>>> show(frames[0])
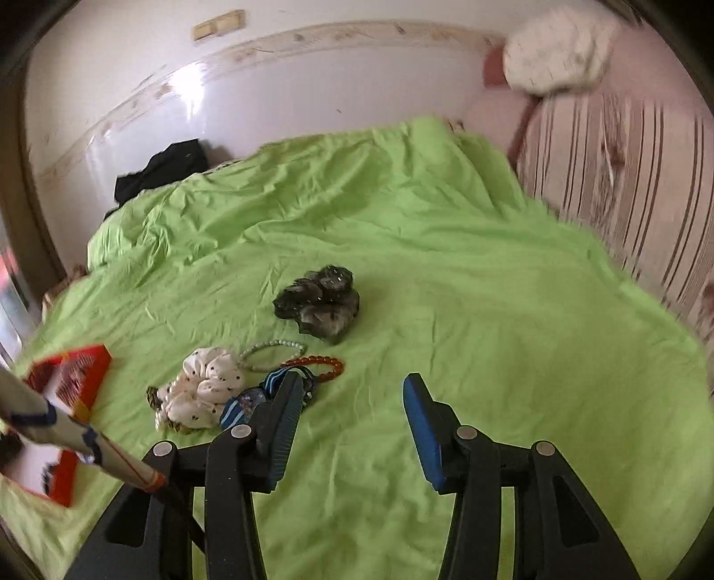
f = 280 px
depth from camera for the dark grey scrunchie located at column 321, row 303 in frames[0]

Looks like 29.0 centimetres.

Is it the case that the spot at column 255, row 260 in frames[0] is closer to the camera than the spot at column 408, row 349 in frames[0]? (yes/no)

no

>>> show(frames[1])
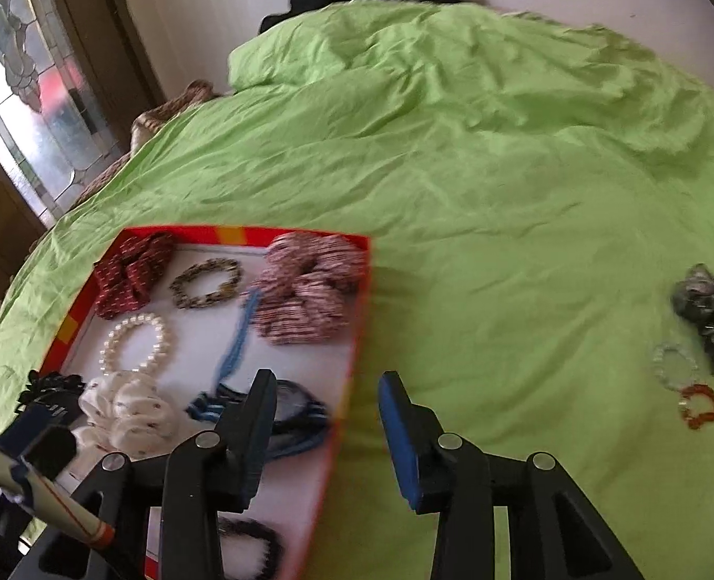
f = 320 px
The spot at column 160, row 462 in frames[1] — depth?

It's 6.5 centimetres away.

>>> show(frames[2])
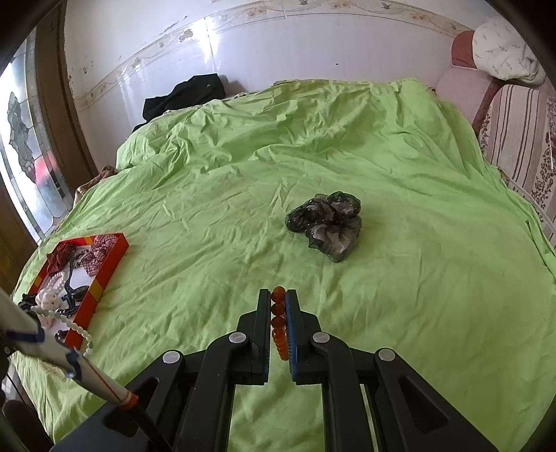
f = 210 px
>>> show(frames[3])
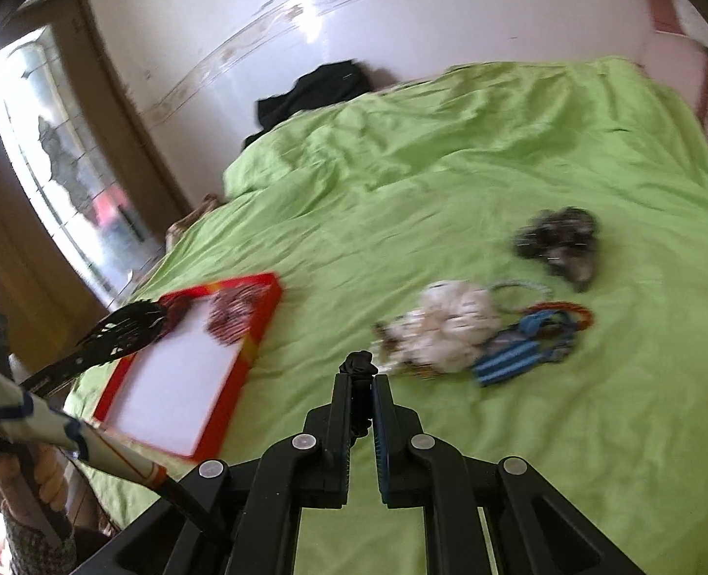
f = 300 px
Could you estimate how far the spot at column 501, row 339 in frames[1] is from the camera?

That's 20.6 centimetres.

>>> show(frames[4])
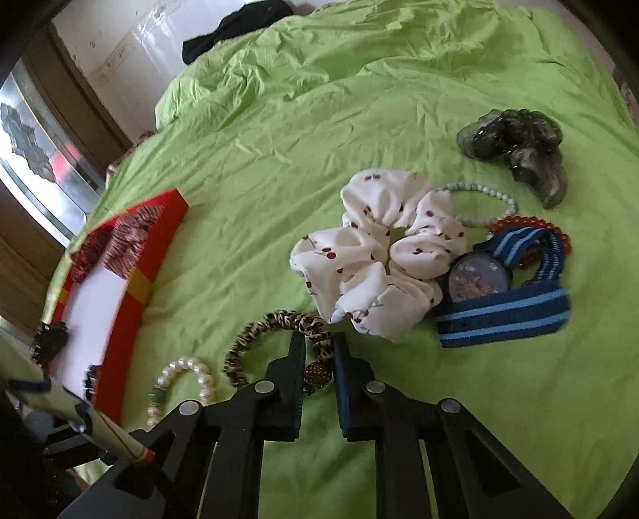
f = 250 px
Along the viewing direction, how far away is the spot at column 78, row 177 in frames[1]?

Close to 65.9 centimetres.

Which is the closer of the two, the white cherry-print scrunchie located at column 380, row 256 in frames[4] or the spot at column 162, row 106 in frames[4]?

The white cherry-print scrunchie located at column 380, row 256 in frames[4].

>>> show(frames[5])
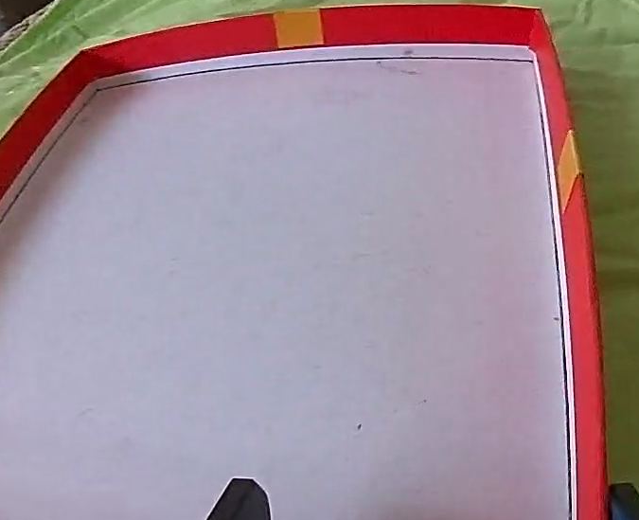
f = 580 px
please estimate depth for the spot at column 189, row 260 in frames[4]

Somewhere near 20.1 centimetres.

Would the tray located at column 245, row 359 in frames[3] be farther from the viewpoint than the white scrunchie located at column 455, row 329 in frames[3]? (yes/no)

yes

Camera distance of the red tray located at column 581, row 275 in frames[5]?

Looks like 14.0 centimetres.

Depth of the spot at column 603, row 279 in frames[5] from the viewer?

Around 17.2 centimetres.

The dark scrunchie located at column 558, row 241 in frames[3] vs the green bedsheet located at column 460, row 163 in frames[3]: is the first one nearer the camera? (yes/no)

yes

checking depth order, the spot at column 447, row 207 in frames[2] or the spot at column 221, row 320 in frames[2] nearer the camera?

The spot at column 221, row 320 in frames[2] sits closer.

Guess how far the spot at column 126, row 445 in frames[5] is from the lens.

It's roughly 16.2 centimetres from the lens.

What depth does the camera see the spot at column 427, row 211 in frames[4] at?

The camera is 10.8 centimetres from the spot at column 427, row 211 in frames[4].

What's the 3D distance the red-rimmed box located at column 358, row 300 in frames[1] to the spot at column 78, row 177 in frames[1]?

Straight line: 100.1 centimetres.

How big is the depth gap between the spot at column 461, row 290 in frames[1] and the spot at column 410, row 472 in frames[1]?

My estimate is 16.4 centimetres.

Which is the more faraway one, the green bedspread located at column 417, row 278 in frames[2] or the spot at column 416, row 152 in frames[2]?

The spot at column 416, row 152 in frames[2] is further away.

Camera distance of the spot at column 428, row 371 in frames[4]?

10.3 centimetres from the camera.

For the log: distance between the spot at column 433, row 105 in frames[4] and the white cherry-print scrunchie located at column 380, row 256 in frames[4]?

I'd say 25.6 centimetres.

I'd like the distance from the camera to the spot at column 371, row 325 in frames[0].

Looks like 30.2 centimetres.

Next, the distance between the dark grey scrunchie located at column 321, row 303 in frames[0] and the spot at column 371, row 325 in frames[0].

My estimate is 5.9 centimetres.

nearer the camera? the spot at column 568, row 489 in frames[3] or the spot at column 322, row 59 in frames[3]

The spot at column 568, row 489 in frames[3] is closer.

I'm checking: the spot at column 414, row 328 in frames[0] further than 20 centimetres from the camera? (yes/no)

yes

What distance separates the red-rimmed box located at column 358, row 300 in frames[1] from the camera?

Around 21.9 centimetres.

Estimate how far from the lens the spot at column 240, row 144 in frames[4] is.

Close to 30.5 centimetres.

